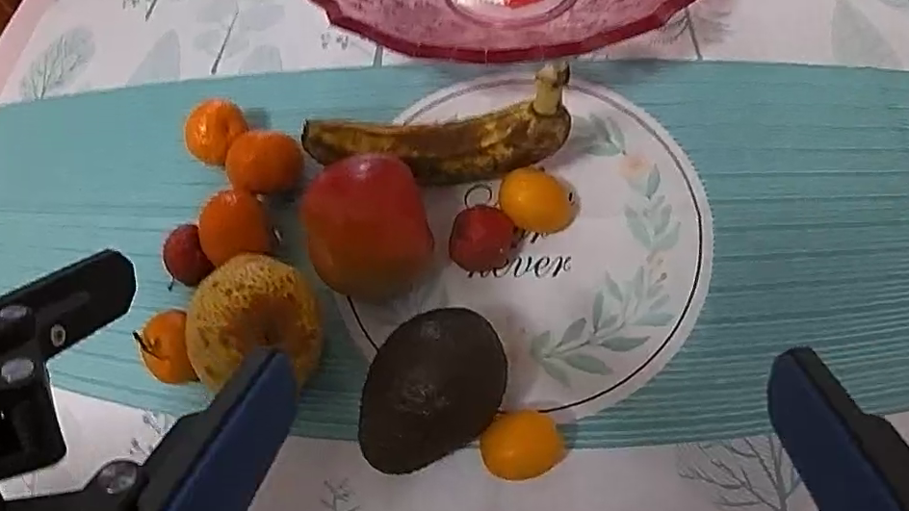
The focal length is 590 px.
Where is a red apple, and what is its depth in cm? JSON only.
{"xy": [368, 224], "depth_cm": 25.0}
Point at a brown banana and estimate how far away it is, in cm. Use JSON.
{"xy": [440, 142], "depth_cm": 30.0}
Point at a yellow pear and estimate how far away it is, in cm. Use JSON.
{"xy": [252, 320], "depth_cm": 23.1}
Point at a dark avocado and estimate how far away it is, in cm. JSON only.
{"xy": [432, 388], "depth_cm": 22.4}
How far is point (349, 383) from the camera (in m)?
0.270
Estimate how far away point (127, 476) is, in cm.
6.5
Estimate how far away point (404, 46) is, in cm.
28.3
